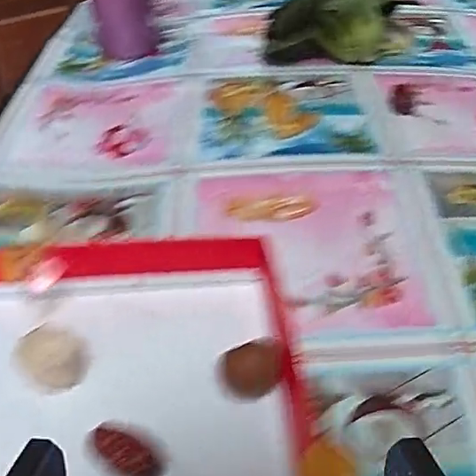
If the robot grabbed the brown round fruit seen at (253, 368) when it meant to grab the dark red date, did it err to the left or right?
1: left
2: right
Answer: 2: right
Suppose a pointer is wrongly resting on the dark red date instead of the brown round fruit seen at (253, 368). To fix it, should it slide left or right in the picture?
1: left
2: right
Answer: 2: right
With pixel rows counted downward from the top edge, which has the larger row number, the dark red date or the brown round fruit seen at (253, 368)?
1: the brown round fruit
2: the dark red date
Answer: 2: the dark red date
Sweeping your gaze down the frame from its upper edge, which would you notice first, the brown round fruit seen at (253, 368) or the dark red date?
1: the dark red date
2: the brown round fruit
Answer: 2: the brown round fruit
